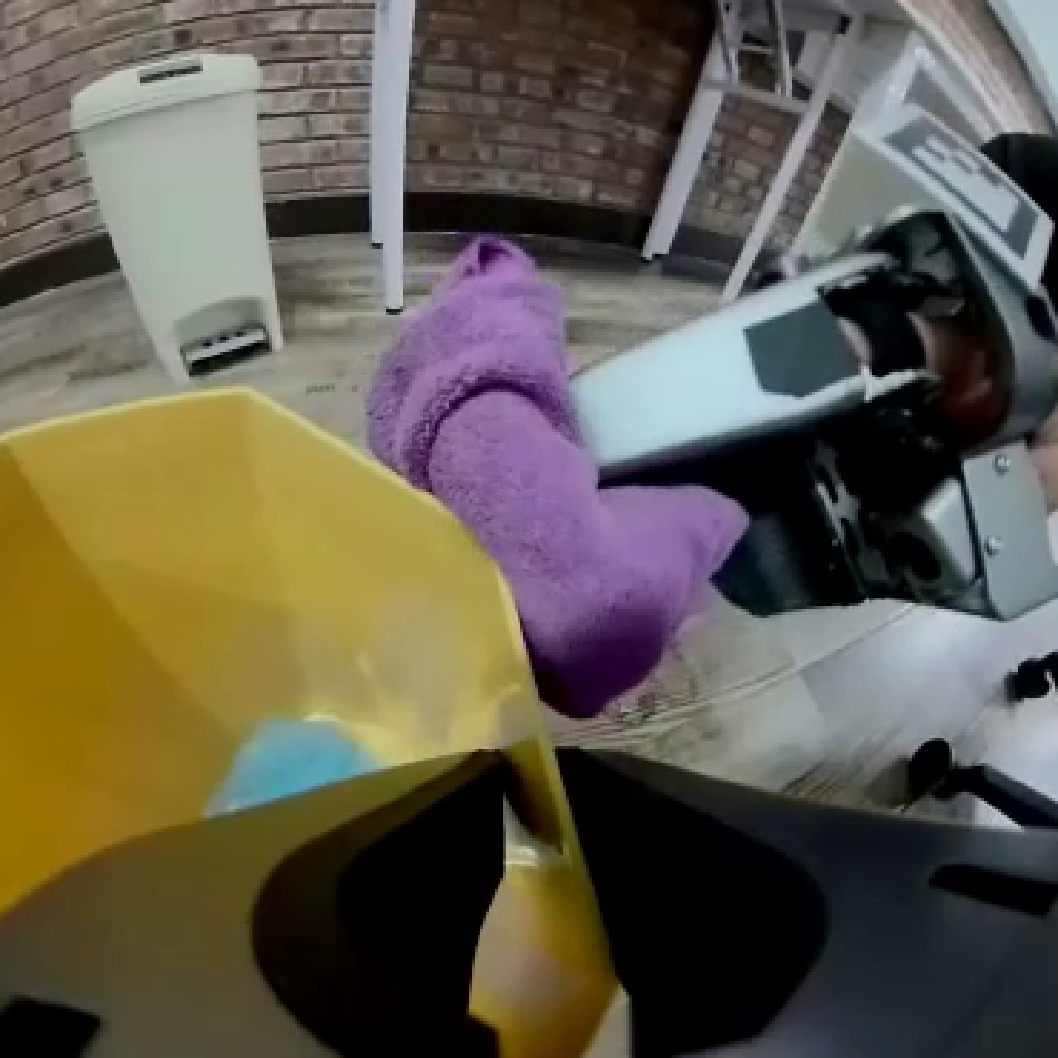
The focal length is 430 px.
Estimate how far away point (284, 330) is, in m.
0.602
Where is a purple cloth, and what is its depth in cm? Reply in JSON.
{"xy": [470, 393], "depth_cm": 7.4}
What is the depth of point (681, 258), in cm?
115.6
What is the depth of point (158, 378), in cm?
50.2
